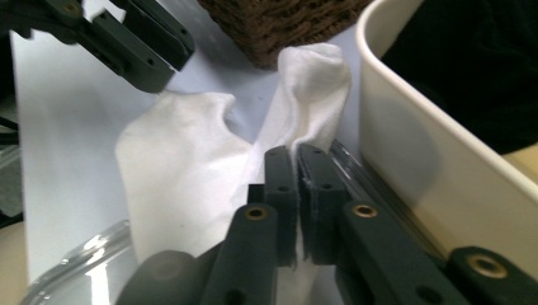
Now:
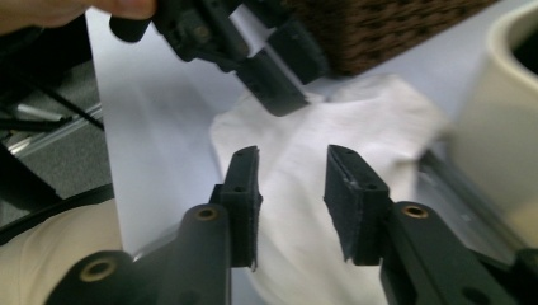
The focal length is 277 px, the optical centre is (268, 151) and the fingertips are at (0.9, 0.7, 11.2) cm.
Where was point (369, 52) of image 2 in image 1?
[284, 44]
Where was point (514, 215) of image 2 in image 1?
[415, 209]
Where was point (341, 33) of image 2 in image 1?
[247, 25]
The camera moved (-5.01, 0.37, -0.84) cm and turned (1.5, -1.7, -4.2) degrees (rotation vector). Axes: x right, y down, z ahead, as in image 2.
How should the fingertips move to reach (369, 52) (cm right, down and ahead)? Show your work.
Same point in image 1: (284, 44)
Lens distortion: small
With the camera's turn undone = (284, 44) rotated by (-1.5, 1.7, 4.2) degrees = (300, 54)
Disparity in x = 300 − 369 = -69 px
Pixels from centre = 300 − 268 = 32 px
Depth = (focal length × move right − pixels from centre × move ahead) ÷ disparity = (277 × (-5.01) − 32 × (-0.84)) ÷ (-69) = (-1387.77 − (-26.88)) ÷ (-69) = -1360.89 ÷ (-69) = 19.7 cm
Right of the camera = (x − centre x) × depth ÷ focal length = (369 − 268) × 19.7 ÷ 277 = 7.2 cm
Down from the camera = (y − centre y) × depth ÷ focal length = (52 − 151) × 19.7 ÷ 277 = -7.0 cm
Offset = (right, down, depth) − fingertips = (7.2, -7.0, 19.7) − (0.9, 0.7, 11.2) = (6.3, -7.7, 8.5) cm
Between the fingers? no
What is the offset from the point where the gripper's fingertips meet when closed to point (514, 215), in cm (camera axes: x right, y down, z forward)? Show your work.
Same point in image 1: (415, 209)
Lens distortion: small
With the camera's turn undone = (415, 209) rotated by (-1.5, 1.7, 4.2) degrees = (422, 229)
Disparity in x = 422 − 514 = -92 px
Pixels from centre = 422 − 268 = 154 px
Depth = (focal length × move right − pixels from centre × move ahead) ÷ disparity = (277 × (-5.01) − 154 × (-0.84)) ÷ (-92) = (-1387.77 − (-129.36)) ÷ (-92) = -1258.41 ÷ (-92) = 13.7 cm
Right of the camera = (x − centre x) × depth ÷ focal length = (514 − 268) × 13.7 ÷ 277 = 12.2 cm
Down from the camera = (y − centre y) × depth ÷ focal length = (215 − 151) × 13.7 ÷ 277 = 3.2 cm
Offset = (right, down, depth) − fingertips = (12.2, 3.2, 13.7) − (0.9, 0.7, 11.2) = (11.3, 2.5, 2.5) cm
Between the fingers? no
